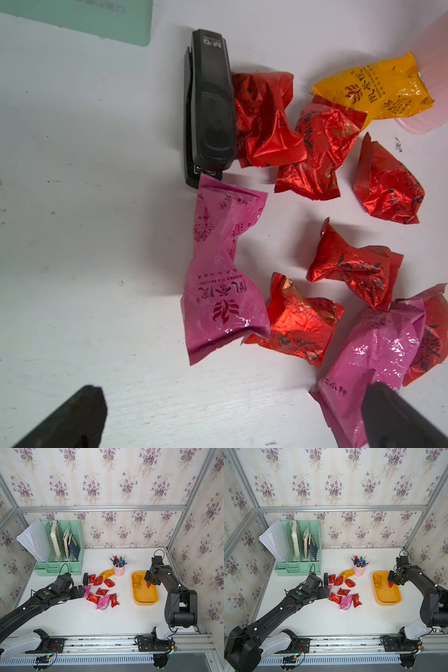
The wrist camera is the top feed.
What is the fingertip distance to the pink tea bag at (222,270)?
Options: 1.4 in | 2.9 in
2.9 in
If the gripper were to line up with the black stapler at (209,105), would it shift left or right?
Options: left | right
left
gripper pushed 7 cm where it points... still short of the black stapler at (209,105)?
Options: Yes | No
Yes
